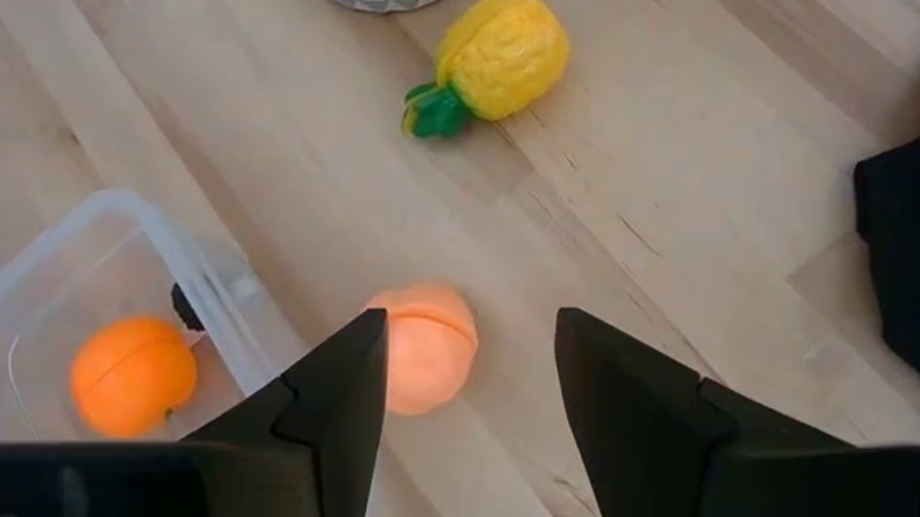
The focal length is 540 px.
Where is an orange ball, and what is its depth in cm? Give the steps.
Position in the image: (135, 364)
Edge pixels: (105, 327), (158, 424)
Span in pixels = sqrt((158 - 105)^2 + (424 - 327)^2) = 111 px
Real span: about 5.0 cm
Depth = focal length * real span / span in pixels = 540 * 5.0 / 111 = 24.3 cm
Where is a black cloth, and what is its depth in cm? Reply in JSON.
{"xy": [912, 177], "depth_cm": 20.7}
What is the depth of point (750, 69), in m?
0.238
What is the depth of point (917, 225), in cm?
20.3
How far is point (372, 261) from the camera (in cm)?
26.7
